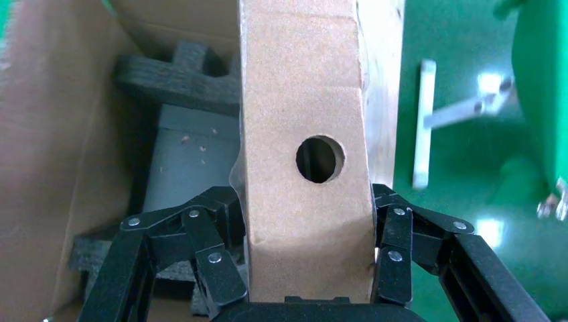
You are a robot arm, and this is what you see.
**Question:** camera to the spot at (133, 132) longer than camera to the spot at (415, 143)?
**Answer:** No

**Question:** From where this photo was taken, how far away is the spot at (94, 71)? Roughly is fine.
**Answer:** 0.36m

**Question:** Depth ordering question: the spot at (532, 190) in front of the spot at (467, 178) relative to the camera?
**Answer:** Yes

**Question:** How far away does the spot at (284, 236) sit from the point where this was shot? Roughly is fine.
**Answer:** 0.11m

**Question:** At what distance from the camera does the spot at (537, 267) appear? Roughly is fine.
**Answer:** 1.33m

**Question:** Can you estimate how far the spot at (532, 190) is from the spot at (94, 71)? Roughly is fine.
**Answer:** 0.87m

